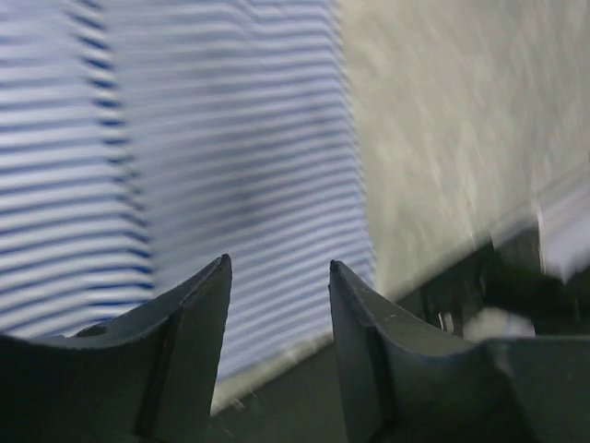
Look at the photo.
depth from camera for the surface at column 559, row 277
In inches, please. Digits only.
13.1

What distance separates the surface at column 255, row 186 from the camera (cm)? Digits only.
24.6

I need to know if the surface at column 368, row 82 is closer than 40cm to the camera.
Yep

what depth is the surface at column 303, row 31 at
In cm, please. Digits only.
24.4

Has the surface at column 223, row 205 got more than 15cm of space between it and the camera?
Yep

